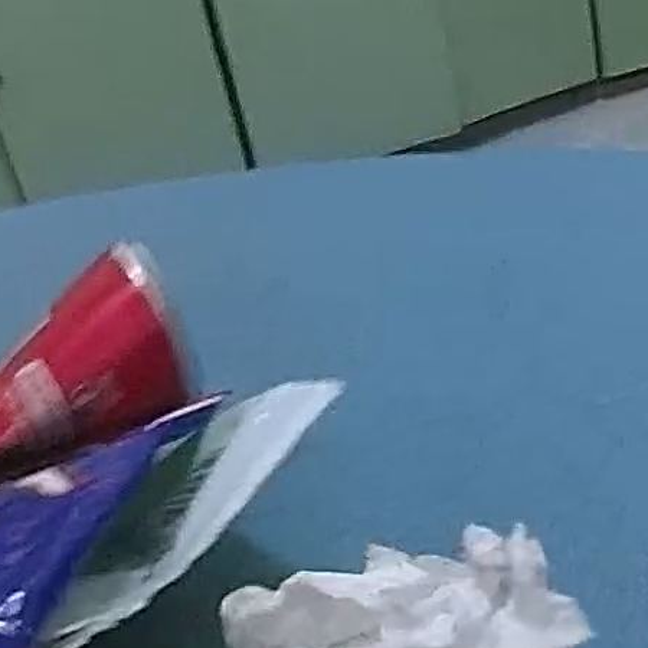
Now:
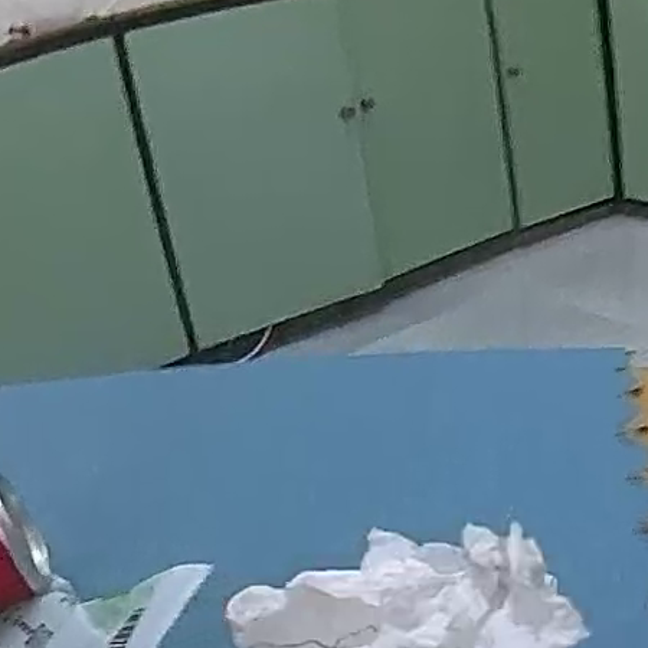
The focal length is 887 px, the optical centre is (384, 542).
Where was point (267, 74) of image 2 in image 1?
out of view
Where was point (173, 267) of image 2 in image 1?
[235, 107]
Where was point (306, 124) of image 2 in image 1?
out of view
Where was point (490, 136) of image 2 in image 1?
out of view
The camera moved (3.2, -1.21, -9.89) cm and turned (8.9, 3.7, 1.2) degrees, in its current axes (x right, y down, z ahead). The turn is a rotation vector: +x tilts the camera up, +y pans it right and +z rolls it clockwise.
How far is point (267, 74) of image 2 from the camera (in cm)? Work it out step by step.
Same point in image 1: out of view, so can't triangulate
Estimated depth: about 160.6 cm
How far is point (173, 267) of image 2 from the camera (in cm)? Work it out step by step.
Same point in image 1: (235, 107)
Lens distortion: too large to triangulate
Estimated depth: about 168.2 cm
